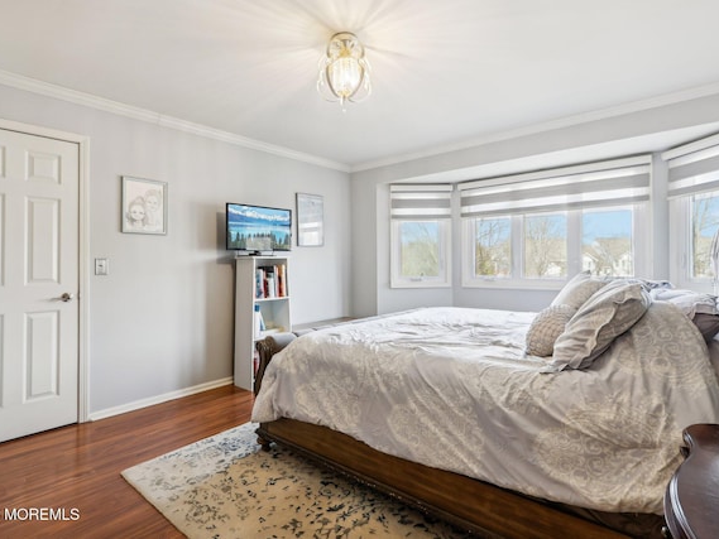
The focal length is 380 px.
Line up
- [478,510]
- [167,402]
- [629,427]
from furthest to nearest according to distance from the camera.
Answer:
1. [167,402]
2. [478,510]
3. [629,427]

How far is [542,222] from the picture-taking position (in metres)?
4.12

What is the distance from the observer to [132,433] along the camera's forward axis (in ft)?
8.64

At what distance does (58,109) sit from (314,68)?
6.27ft

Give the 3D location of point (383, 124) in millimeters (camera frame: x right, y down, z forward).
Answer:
(218, -1325, 3433)

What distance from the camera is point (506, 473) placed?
1.41 m

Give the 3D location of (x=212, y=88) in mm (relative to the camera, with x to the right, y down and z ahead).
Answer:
(-1059, -1304, 2711)

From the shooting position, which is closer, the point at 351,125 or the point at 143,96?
the point at 143,96

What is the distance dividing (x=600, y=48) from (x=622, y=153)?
158 cm

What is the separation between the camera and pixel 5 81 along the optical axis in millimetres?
2495

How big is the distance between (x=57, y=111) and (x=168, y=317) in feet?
5.74

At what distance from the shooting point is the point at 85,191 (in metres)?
2.82

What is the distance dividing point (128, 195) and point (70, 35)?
1210 mm

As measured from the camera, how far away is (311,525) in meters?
1.68

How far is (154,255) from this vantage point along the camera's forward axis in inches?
126

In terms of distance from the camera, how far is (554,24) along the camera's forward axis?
6.61ft

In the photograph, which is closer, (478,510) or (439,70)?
(478,510)

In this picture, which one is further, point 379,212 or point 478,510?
point 379,212

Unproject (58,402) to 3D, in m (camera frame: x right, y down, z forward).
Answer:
(-2.19, 0.96, 2.73)

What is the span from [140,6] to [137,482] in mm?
2442

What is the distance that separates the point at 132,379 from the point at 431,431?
2630 millimetres

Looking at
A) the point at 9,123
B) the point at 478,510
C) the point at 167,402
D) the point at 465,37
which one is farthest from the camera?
the point at 167,402

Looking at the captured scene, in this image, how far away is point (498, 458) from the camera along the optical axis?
56.5 inches
